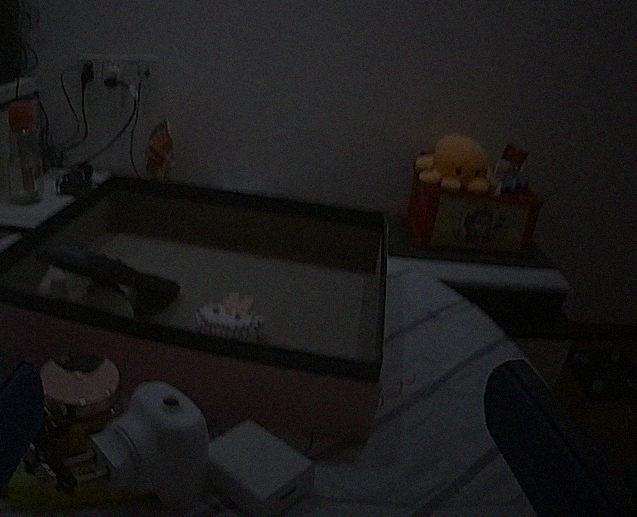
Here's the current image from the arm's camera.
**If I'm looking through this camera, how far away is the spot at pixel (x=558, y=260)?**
The depth of the spot at pixel (x=558, y=260) is 1.571 m.

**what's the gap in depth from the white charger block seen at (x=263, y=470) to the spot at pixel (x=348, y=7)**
The spot at pixel (x=348, y=7) is farther from the camera than the white charger block seen at (x=263, y=470) by 0.993 m.

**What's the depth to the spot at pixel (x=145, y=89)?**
The z-distance from the camera to the spot at pixel (x=145, y=89) is 1.322 m.

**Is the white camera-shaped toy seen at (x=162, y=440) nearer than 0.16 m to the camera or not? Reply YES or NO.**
NO

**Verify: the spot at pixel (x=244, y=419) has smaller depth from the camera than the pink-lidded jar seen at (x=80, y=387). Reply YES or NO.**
NO

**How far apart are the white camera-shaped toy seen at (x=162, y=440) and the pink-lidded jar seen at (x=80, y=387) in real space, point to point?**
Between the white camera-shaped toy seen at (x=162, y=440) and the pink-lidded jar seen at (x=80, y=387), the distance is 0.055 m.

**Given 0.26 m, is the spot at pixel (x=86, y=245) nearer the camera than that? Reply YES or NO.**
NO

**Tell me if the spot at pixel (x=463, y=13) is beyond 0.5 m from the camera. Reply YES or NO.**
YES

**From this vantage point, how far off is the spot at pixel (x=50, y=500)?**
The distance between the lens and the spot at pixel (x=50, y=500) is 0.217 m.

